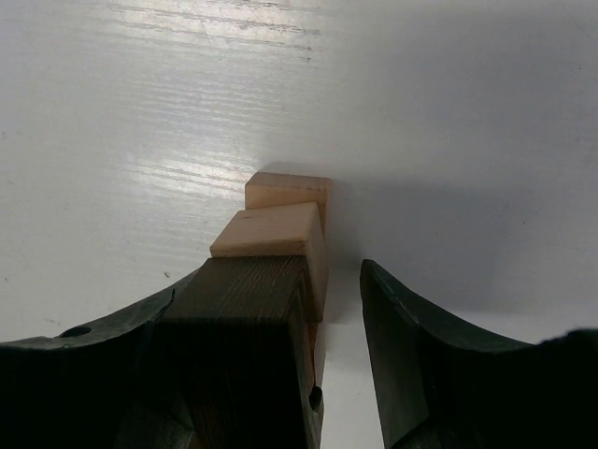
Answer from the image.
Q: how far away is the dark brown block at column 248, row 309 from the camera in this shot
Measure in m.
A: 0.078 m.
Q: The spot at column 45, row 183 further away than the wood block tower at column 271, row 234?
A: Yes.
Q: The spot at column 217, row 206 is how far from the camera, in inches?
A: 5.9 in.
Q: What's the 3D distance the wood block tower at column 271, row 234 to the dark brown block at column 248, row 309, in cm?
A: 3.2 cm.
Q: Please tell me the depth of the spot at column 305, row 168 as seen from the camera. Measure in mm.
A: 138 mm.
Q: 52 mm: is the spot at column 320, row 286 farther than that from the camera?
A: Yes.
